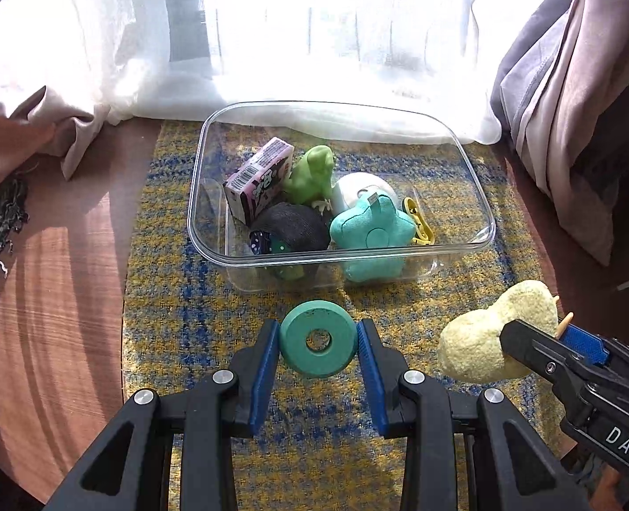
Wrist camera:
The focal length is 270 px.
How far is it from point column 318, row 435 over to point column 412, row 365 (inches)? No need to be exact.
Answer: As the crow flies, point column 318, row 435 to point column 412, row 365 is 4 in.
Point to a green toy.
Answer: column 312, row 174
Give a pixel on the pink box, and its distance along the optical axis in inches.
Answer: column 259, row 179, 8 in
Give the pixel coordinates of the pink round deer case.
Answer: I can't tell, because I don't see any pink round deer case.
